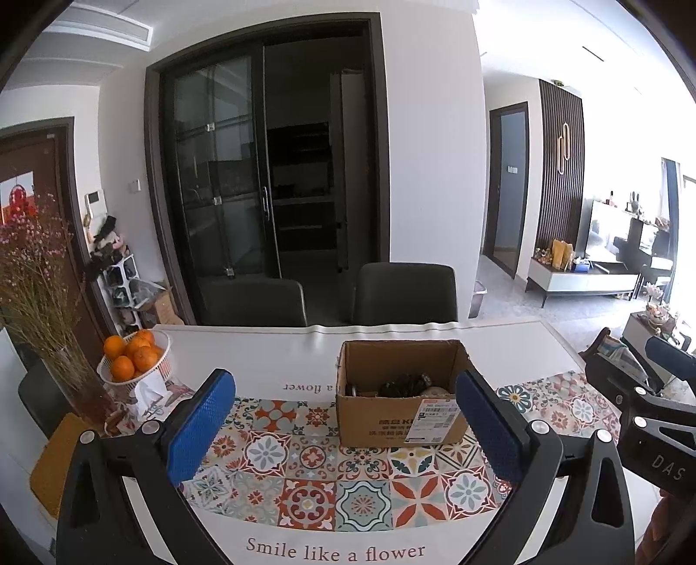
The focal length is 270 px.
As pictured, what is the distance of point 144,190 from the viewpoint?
136.7cm

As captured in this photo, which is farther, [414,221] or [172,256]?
[172,256]

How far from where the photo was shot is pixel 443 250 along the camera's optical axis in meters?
1.565

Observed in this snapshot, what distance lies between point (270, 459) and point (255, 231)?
151.5 centimetres

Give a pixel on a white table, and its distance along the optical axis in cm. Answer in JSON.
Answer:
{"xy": [270, 356], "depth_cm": 70.7}

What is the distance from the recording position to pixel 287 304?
2.836ft

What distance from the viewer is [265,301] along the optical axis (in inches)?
34.32

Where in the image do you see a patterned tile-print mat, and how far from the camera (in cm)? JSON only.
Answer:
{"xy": [313, 469], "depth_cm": 41.1}

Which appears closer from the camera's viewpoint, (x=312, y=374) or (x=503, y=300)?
(x=312, y=374)

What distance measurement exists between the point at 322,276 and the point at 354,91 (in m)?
1.982

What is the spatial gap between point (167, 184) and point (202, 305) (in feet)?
3.206

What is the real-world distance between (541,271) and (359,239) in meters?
1.924

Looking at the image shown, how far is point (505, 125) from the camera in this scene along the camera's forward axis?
2.579 meters

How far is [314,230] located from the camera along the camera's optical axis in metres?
3.467

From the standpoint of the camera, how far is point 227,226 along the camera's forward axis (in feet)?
5.379

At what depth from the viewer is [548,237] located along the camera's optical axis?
2.217m

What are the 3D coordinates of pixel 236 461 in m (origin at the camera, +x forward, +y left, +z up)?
(0.413, 0.209, -0.321)

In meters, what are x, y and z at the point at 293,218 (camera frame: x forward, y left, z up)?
(3.394, 0.677, 1.021)

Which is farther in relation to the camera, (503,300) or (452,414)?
(503,300)
